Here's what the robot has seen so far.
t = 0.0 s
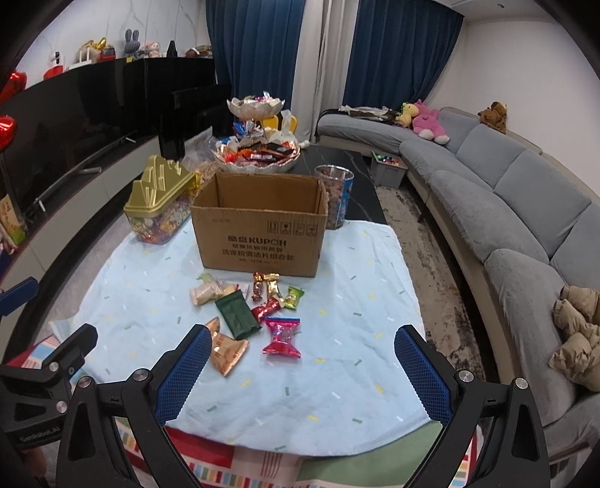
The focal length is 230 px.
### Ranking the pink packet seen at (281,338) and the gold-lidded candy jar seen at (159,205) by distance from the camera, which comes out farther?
The gold-lidded candy jar.

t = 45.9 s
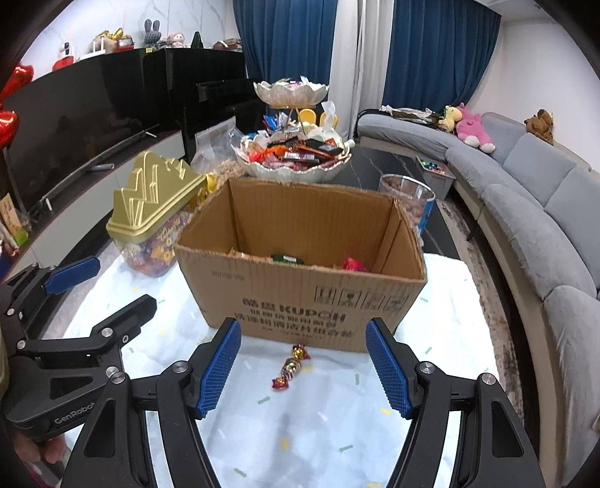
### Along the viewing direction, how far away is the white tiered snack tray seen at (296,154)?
0.461 m.

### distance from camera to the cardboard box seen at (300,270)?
0.179 m.

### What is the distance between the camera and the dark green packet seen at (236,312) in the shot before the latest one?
0.373 m.

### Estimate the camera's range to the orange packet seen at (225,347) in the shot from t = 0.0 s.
0.308 m.

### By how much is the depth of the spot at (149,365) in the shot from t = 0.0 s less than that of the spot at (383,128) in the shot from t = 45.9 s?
1.228 m.

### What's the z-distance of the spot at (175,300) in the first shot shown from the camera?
0.383 m.

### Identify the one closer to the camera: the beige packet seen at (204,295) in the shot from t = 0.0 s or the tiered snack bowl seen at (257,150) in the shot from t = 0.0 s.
The beige packet.

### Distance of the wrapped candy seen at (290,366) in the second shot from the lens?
0.247 m.

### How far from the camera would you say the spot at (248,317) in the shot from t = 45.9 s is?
0.247 m.

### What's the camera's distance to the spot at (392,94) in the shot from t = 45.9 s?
1.879 m.

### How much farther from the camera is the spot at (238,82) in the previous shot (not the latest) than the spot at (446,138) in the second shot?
0.588 m.

